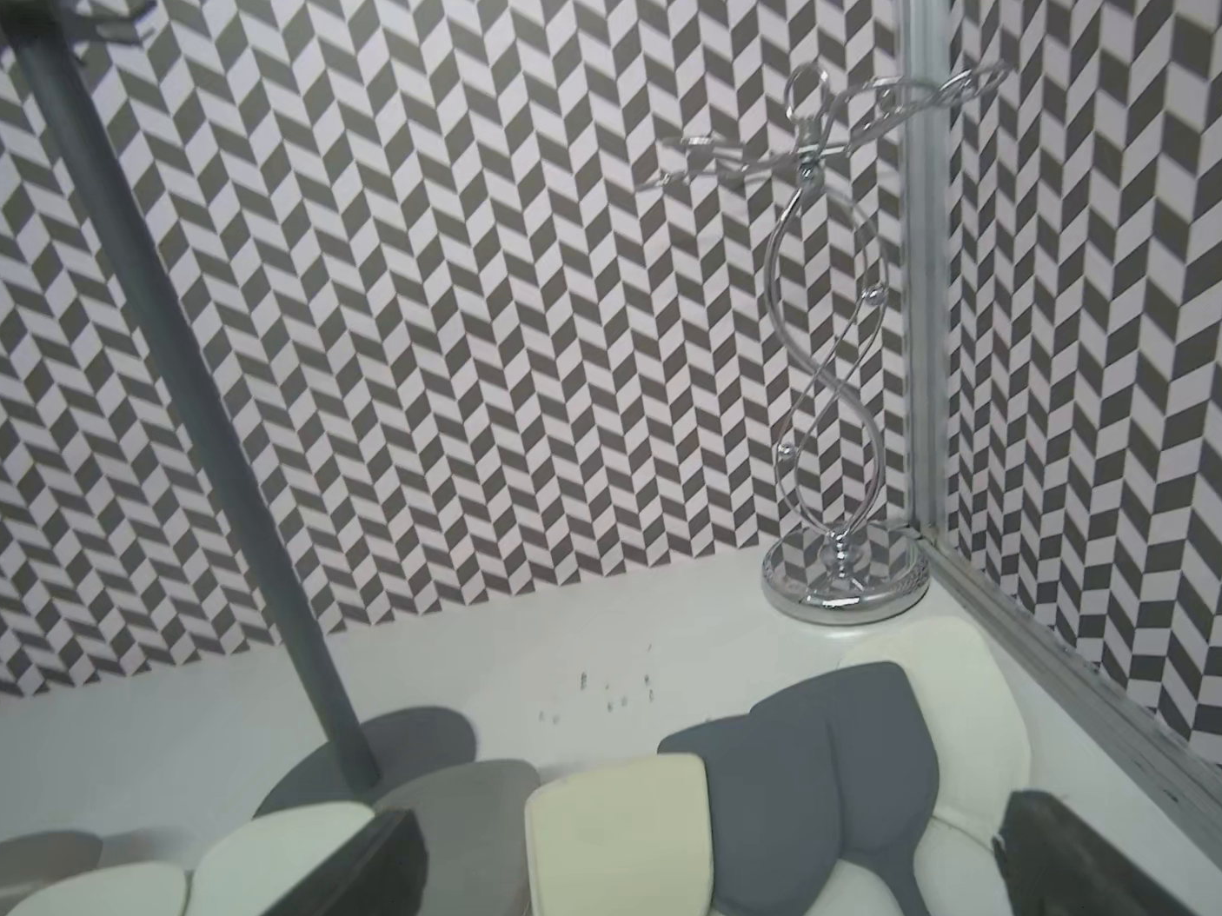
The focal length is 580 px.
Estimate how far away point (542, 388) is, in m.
0.55
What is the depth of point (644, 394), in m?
0.56
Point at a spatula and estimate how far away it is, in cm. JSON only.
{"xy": [773, 799], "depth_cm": 28.3}
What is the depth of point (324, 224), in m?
0.48
